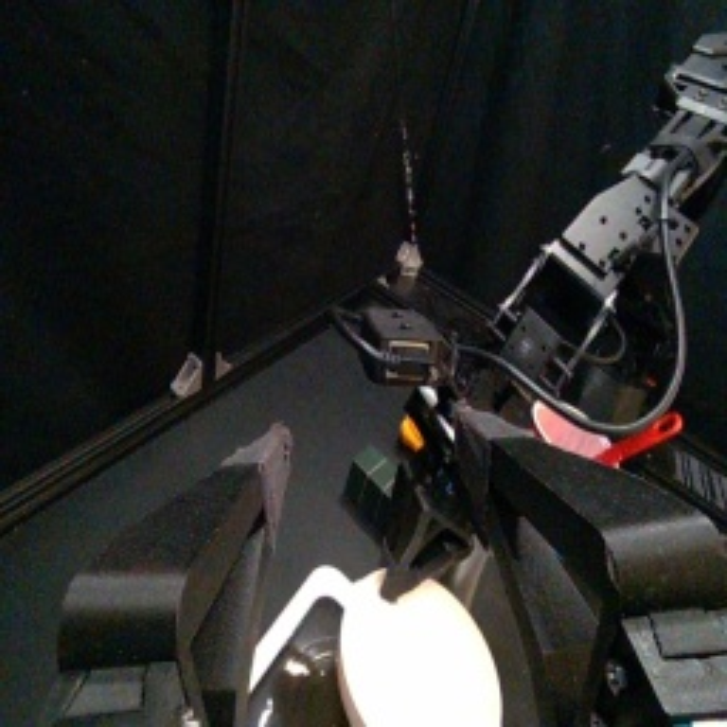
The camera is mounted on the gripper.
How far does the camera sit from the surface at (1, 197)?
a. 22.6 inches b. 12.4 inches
b

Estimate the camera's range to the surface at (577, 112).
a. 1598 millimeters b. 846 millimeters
b

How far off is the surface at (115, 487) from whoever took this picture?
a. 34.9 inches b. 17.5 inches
b

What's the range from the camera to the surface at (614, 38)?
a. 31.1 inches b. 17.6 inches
a

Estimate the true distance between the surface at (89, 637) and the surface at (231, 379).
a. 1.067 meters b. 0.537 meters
b

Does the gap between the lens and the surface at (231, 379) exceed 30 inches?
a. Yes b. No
b

